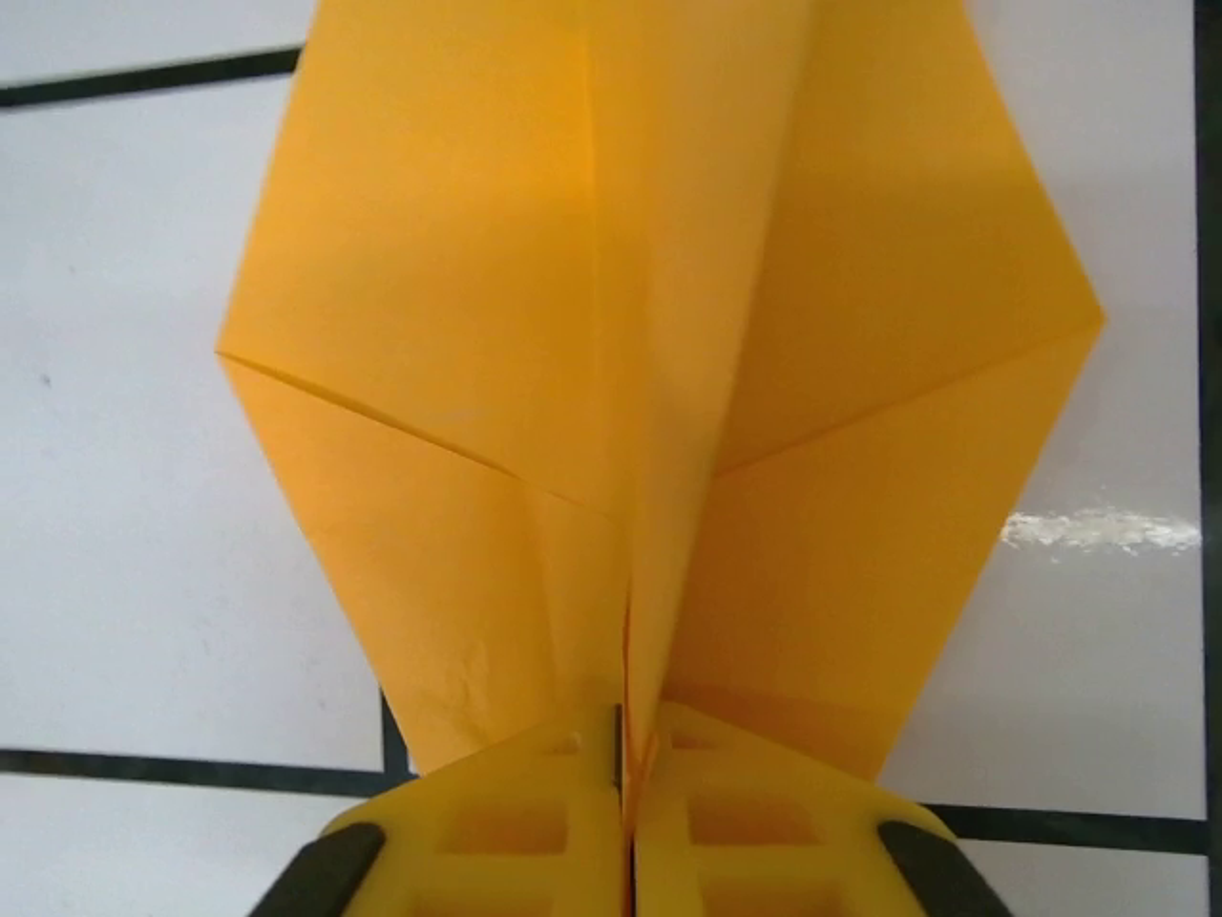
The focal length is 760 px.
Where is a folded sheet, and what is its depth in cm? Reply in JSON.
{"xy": [650, 383], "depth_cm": 9.3}
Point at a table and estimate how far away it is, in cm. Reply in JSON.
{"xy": [115, 574], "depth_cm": 11.0}
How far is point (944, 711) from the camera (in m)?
0.09
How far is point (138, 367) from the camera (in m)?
0.11
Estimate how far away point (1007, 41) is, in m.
0.09
